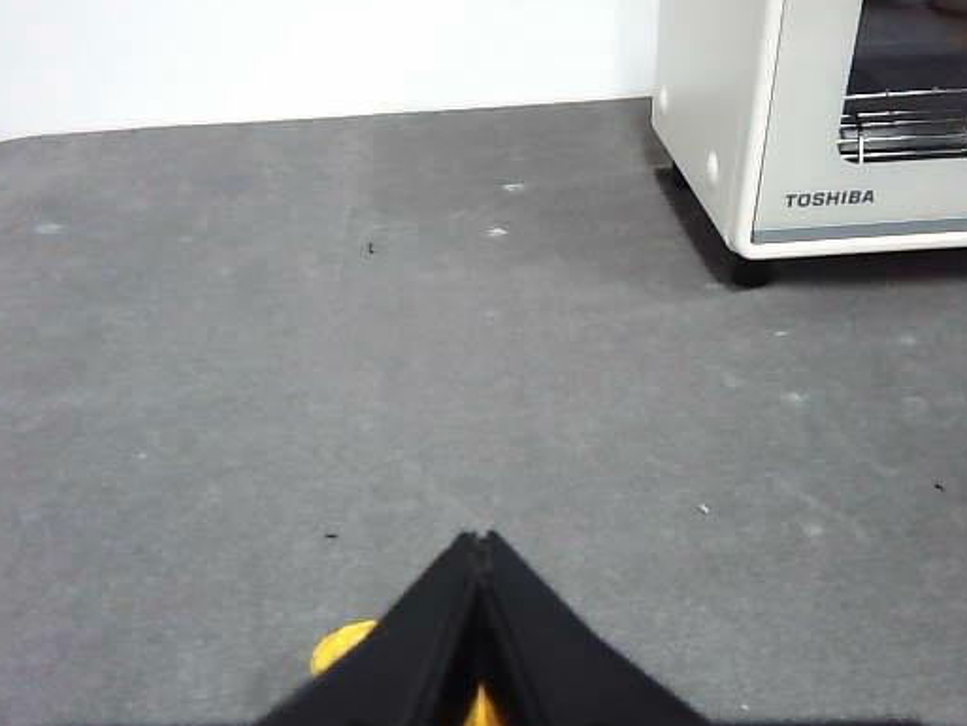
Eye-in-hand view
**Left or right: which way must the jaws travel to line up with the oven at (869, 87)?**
right

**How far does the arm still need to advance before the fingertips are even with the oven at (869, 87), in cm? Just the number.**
28

